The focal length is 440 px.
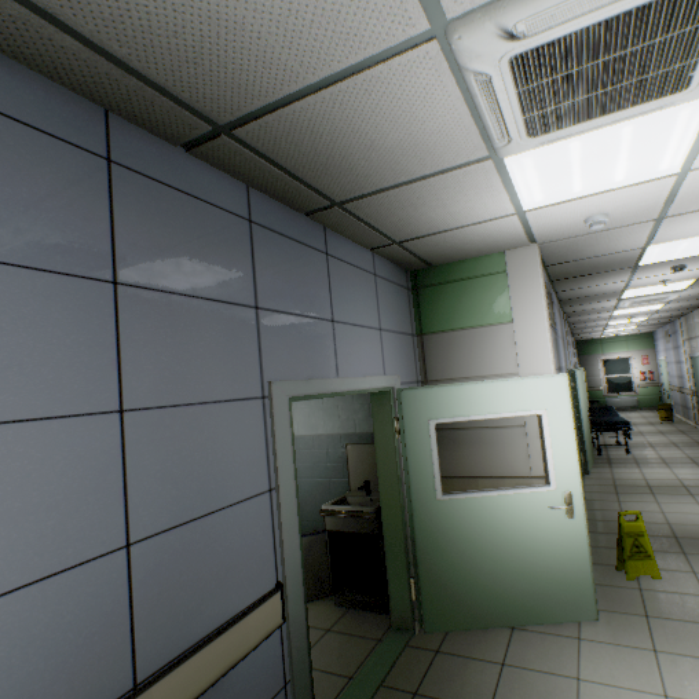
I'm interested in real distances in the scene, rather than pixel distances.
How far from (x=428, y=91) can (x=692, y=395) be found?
47.9ft

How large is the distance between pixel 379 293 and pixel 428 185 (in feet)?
4.50

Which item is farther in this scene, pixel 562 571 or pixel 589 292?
pixel 589 292

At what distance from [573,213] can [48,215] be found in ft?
11.0

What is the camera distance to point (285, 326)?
263 centimetres

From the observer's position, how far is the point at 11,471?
1339mm

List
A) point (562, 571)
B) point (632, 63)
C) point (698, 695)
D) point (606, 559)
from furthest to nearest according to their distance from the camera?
point (606, 559), point (562, 571), point (698, 695), point (632, 63)

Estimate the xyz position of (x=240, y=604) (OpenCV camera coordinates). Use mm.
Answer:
(-504, 1186, 2055)

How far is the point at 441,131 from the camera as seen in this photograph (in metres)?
2.09

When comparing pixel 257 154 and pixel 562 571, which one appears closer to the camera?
pixel 257 154

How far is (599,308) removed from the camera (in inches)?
363

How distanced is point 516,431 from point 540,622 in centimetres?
158

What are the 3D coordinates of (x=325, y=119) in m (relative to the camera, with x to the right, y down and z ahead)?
(-0.10, -1.01, 1.93)

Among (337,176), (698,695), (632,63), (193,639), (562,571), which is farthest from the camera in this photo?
(562,571)

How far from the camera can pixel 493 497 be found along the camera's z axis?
3.70m

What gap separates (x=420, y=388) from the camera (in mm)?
3810

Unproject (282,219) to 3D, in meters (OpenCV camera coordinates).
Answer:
(-0.41, -0.80, 2.74)

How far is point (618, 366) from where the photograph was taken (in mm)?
19200

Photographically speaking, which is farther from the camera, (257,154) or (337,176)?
(337,176)

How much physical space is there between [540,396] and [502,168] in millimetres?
2026

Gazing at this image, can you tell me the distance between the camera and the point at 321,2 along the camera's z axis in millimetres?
1348

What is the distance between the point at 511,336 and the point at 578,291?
3.41 metres

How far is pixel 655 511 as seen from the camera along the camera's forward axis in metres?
6.07
